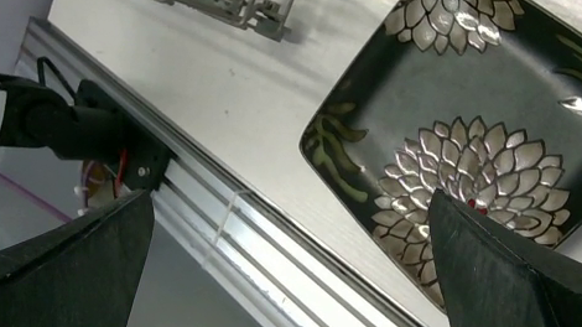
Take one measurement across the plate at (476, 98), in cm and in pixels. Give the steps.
Actual size ≈ 19.4 cm
Opposite edges: (368, 230), (571, 27)
Size in pixels = √((571 − 368)² + (230 − 27)²) = 287 px
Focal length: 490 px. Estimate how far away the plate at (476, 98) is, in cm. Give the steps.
Depth = focal length × actual size / size in pixels = 490 × 19.4 / 287 = 33.1 cm
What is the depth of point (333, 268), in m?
0.411
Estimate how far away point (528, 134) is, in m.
0.322
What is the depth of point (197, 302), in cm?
50.1
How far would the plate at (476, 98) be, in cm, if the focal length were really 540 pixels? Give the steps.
Depth = focal length × actual size / size in pixels = 540 × 19.4 / 287 = 36.5 cm
